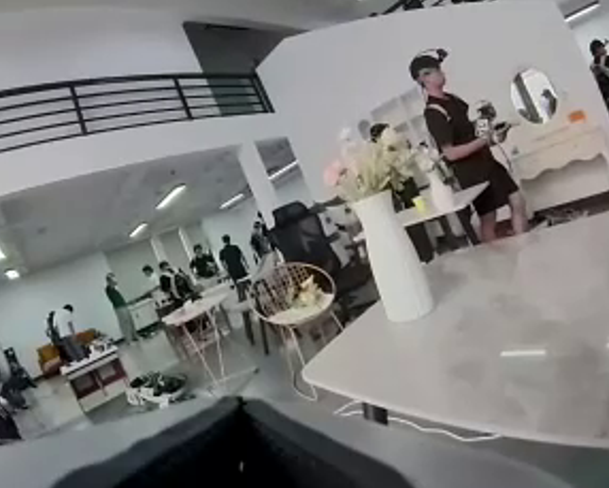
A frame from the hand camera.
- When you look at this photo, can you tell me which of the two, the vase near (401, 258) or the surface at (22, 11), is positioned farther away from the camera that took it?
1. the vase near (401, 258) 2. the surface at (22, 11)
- 2
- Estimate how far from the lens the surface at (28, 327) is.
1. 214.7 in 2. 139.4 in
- 1
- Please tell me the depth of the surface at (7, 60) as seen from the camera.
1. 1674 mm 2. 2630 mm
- 2
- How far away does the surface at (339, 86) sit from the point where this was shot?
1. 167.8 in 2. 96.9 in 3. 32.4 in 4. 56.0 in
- 1
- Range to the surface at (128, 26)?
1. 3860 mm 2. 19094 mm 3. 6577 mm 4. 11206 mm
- 1
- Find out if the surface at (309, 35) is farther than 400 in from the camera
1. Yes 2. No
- 2
